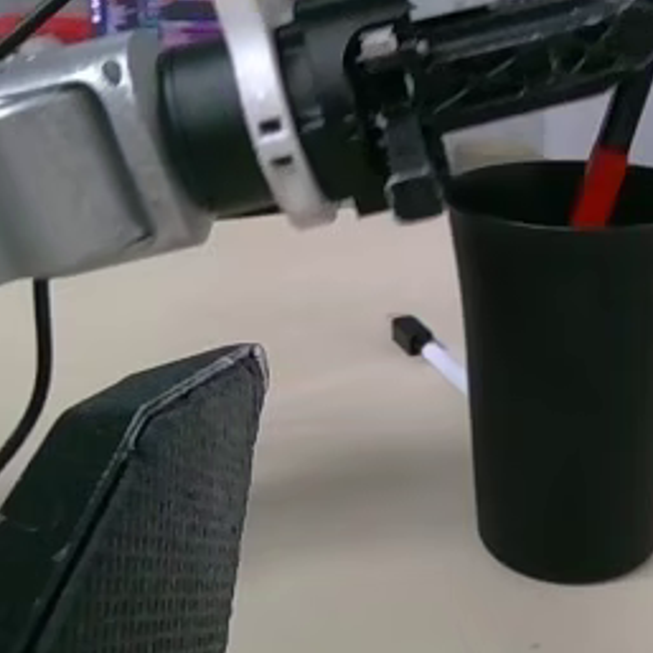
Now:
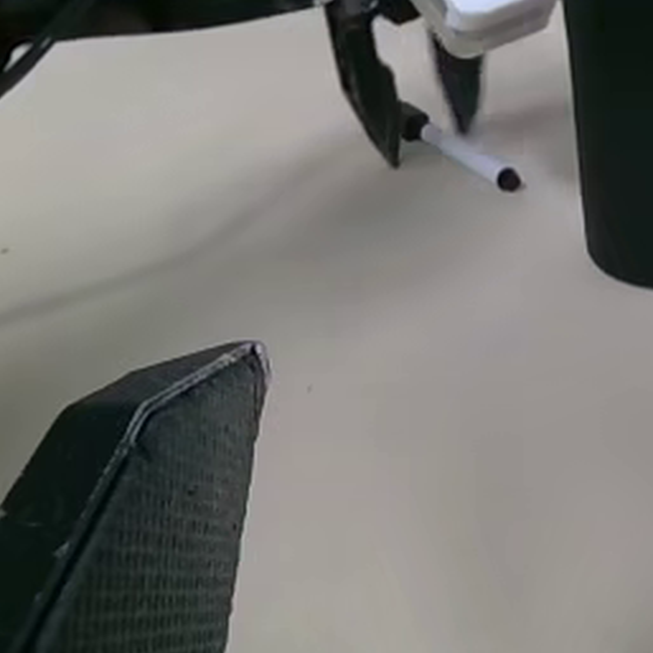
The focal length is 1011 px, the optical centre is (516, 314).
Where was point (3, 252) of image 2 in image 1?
out of view
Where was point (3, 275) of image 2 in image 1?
out of view
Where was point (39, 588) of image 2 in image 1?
on the gripper
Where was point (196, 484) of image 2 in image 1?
on the gripper
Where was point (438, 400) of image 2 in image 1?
out of view
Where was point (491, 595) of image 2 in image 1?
out of view
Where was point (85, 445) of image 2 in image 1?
on the gripper
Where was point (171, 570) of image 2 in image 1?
on the gripper
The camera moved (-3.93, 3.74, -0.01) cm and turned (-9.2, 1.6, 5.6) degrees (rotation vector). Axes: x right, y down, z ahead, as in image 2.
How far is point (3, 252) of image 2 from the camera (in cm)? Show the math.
Match in image 1: out of view, so can't triangulate
Estimated depth ≈ 39.8 cm
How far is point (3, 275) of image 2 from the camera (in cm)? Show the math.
Match in image 1: out of view, so can't triangulate
Estimated depth ≈ 38.2 cm
